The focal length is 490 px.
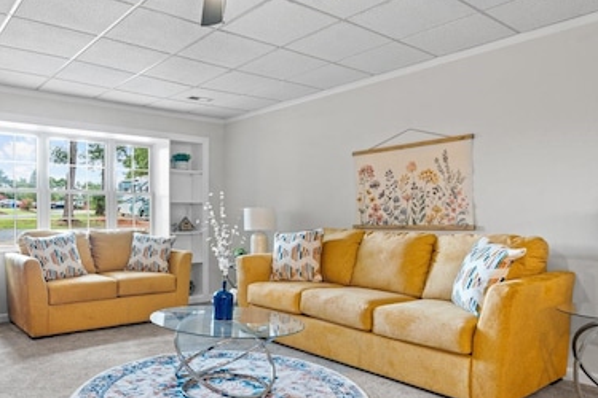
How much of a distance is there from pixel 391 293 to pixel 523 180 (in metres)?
1.26

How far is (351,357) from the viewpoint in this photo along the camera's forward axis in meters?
3.51

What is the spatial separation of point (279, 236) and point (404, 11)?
227 centimetres

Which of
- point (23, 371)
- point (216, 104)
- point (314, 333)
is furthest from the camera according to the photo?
point (216, 104)

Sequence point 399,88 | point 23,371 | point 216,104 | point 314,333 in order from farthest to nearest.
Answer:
point 216,104, point 399,88, point 314,333, point 23,371

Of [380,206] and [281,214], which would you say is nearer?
[380,206]

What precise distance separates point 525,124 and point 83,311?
13.0 ft

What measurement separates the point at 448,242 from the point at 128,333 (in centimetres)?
289

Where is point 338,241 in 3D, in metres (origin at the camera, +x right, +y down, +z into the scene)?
(0.34, 0.40, 4.55)

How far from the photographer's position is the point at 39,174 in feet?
17.0

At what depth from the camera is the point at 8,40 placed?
3443mm

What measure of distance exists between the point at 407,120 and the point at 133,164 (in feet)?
11.2

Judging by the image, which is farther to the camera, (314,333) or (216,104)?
(216,104)

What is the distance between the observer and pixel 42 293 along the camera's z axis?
13.1 feet

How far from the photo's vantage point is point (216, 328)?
284 cm

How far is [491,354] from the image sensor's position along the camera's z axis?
2.82 metres

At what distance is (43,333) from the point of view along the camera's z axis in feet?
13.1

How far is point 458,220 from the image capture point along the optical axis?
4177mm

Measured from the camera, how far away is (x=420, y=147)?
443 centimetres

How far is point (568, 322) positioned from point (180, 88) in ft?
12.6

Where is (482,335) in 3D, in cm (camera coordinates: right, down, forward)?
(101, 78, 287)

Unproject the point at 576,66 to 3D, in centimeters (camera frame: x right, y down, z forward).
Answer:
(182, -88, 363)

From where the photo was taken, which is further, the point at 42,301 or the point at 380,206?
the point at 380,206
